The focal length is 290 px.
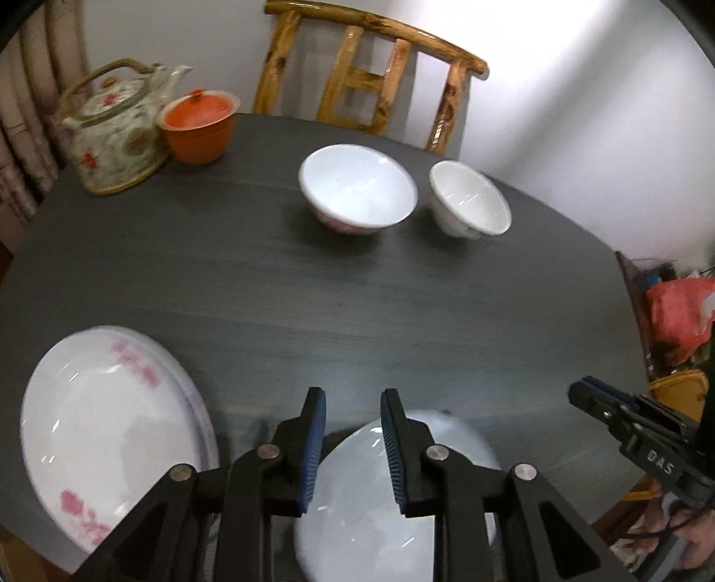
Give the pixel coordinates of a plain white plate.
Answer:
[381,522]

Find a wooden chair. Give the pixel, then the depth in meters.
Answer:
(371, 84), 0.434 meters

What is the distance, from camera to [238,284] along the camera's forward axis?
0.780 ft

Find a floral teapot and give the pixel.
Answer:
[114, 132]

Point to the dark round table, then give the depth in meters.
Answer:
[357, 294], 0.268 meters

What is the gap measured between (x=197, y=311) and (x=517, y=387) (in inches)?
13.01

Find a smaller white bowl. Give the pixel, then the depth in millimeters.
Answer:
(469, 205), 343 millimeters

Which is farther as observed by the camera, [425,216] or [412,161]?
[412,161]

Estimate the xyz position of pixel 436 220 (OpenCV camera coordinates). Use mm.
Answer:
(95, -87, 338)

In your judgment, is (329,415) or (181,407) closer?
(181,407)

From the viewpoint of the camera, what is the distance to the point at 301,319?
24.1 cm

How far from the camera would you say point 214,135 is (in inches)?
9.71

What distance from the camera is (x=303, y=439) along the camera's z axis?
0.08 meters

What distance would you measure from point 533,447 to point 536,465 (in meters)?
0.02

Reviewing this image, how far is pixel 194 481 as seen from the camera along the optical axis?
5.7cm

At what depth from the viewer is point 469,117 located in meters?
0.53

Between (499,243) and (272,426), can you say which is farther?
(499,243)

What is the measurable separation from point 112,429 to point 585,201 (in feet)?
3.49

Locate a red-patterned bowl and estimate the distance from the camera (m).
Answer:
(357, 189), 0.304 m

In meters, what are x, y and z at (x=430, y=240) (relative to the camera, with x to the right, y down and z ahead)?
(0.084, -0.059, 0.328)

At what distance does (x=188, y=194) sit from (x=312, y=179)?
136 millimetres

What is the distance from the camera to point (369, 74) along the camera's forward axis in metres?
0.42

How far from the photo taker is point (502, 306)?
320mm
